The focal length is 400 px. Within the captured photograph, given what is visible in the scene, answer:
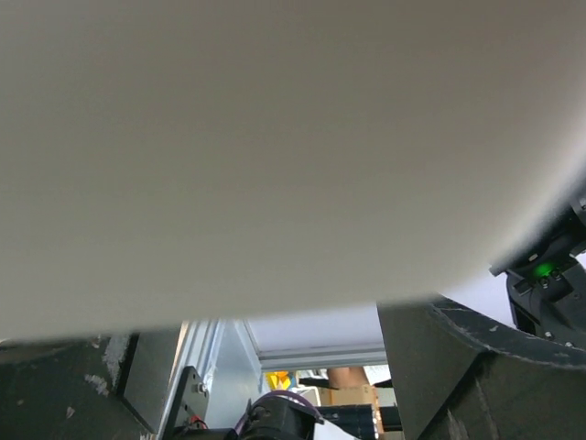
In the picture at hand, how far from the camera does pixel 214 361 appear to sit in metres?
0.57

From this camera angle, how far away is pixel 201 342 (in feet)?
1.77

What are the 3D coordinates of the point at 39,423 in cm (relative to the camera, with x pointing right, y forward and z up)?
(-3.9, 5.9, -3.1)

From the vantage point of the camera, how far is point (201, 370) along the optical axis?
1.712 feet

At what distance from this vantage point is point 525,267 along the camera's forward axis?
1.090 ft

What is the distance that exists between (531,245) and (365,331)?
479 millimetres

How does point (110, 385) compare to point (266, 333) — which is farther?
point (266, 333)

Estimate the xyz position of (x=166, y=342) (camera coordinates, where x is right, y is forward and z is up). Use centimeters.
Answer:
(-3.9, 12.0, -3.8)

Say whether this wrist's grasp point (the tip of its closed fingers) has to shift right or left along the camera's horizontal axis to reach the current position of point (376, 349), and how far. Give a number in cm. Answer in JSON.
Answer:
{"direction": "right", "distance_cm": 16.7}

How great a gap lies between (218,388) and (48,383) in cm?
55.9

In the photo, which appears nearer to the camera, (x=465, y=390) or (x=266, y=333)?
(x=465, y=390)

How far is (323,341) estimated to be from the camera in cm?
78.2

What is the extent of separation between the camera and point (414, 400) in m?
0.10

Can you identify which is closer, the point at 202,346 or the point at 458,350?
the point at 458,350

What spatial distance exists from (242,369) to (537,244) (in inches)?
20.52

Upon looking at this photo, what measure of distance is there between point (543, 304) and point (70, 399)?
0.35 m

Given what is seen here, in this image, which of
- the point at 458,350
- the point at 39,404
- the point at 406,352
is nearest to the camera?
the point at 39,404

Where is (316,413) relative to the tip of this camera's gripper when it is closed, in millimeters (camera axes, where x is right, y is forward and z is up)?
(30, 275, -189)

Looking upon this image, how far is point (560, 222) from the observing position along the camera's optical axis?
32.1 cm

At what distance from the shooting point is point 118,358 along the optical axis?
0.09 meters

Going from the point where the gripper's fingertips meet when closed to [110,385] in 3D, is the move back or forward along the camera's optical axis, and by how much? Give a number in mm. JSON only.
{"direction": "back", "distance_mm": 68}

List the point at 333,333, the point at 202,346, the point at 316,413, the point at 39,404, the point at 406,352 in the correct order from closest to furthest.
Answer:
1. the point at 39,404
2. the point at 406,352
3. the point at 316,413
4. the point at 202,346
5. the point at 333,333

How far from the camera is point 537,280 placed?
32.6 cm

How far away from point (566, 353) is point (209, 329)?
1.793ft

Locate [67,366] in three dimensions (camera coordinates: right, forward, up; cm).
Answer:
(-3.8, 6.5, -2.5)

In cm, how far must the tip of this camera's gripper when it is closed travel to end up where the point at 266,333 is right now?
66.9
